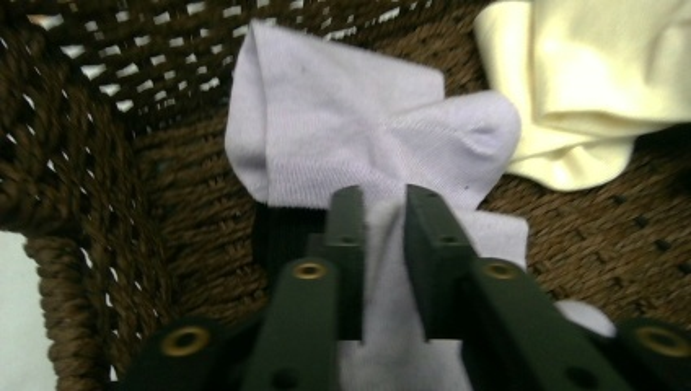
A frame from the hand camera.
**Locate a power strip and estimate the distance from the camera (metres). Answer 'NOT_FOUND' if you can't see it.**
NOT_FOUND

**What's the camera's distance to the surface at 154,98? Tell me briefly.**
0.169 meters, roughly.

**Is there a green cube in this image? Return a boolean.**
false

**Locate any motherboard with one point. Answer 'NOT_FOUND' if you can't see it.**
NOT_FOUND

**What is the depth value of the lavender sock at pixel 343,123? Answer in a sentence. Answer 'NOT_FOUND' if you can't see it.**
The lavender sock at pixel 343,123 sits about 0.114 meters away.

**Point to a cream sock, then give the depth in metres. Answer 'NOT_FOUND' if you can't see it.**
587,74, 0.145 meters

